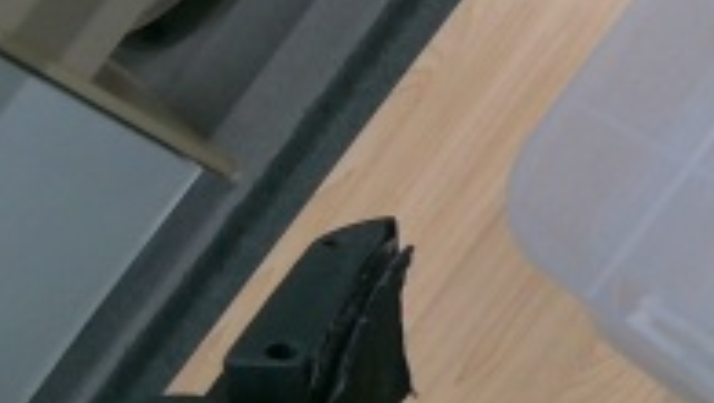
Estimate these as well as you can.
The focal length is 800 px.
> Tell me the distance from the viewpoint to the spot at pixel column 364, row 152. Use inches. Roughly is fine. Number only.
21
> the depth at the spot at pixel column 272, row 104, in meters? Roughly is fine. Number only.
1.68
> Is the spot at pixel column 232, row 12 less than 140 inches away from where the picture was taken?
yep
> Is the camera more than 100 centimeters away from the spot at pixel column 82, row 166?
yep
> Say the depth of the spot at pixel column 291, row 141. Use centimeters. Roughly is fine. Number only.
160
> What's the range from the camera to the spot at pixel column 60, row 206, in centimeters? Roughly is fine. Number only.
149
